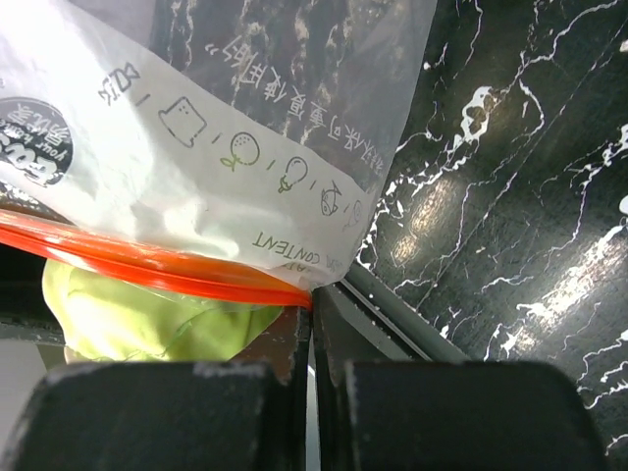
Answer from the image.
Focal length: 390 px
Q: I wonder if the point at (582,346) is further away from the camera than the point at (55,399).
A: yes
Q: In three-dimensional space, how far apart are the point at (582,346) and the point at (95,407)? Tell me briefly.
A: Around 340 millimetres.
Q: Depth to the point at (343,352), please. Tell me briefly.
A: I'd say 81 millimetres.
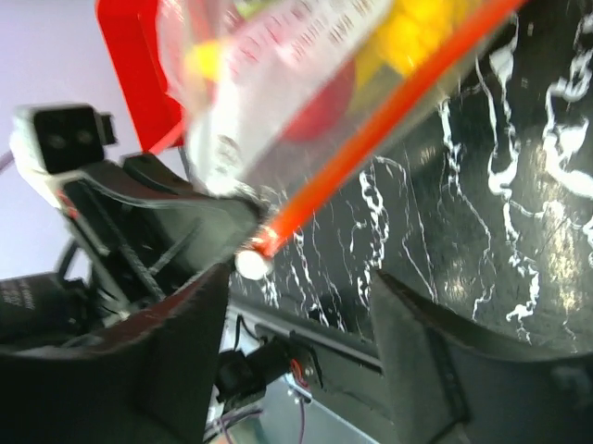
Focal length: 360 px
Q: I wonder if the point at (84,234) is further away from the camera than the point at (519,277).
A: no
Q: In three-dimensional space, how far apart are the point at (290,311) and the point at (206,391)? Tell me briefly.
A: Around 488 millimetres.
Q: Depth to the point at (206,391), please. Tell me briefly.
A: I'd say 111 millimetres.
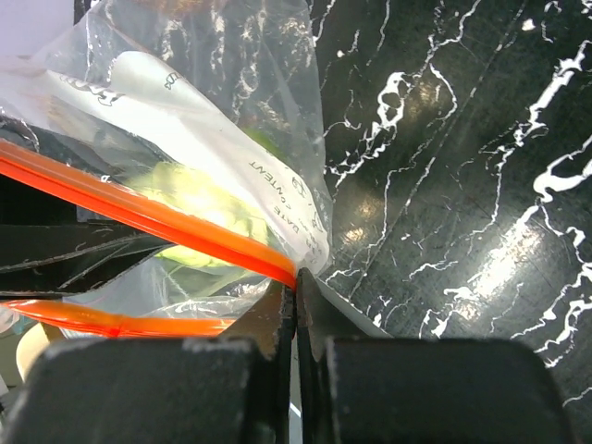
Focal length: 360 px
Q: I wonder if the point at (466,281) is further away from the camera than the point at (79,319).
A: yes
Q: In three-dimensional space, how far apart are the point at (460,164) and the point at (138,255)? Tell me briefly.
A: Around 226 millimetres.
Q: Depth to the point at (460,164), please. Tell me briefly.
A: I'd say 266 millimetres.
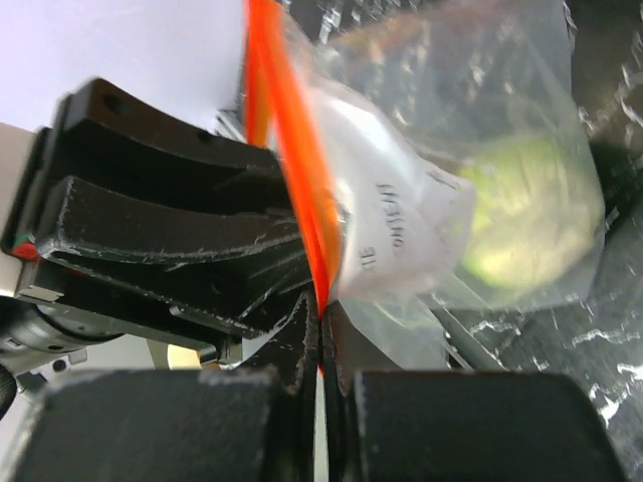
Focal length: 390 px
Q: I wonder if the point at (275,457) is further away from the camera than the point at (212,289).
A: no
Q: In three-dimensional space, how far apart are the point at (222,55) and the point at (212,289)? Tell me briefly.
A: Around 664 millimetres.
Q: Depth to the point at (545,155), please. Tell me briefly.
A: I'd say 258 millimetres.
